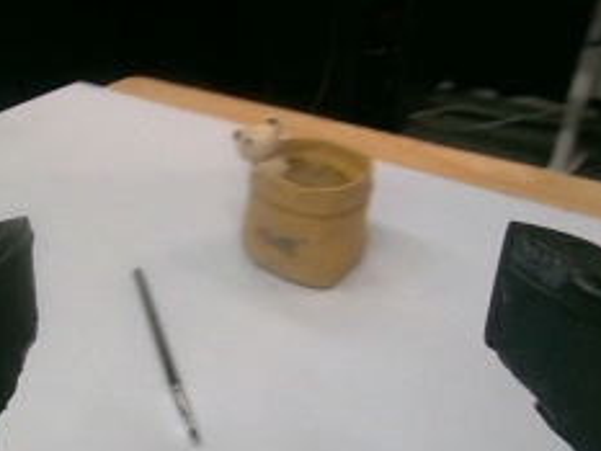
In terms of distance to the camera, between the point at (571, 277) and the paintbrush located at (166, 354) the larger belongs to the paintbrush located at (166, 354).
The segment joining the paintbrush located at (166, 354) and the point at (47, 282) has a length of 0.119 meters.
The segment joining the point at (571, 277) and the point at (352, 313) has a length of 0.278 meters.
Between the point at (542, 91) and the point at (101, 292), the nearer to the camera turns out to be the point at (101, 292).
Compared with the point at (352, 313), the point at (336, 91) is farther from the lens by 1.377 meters.
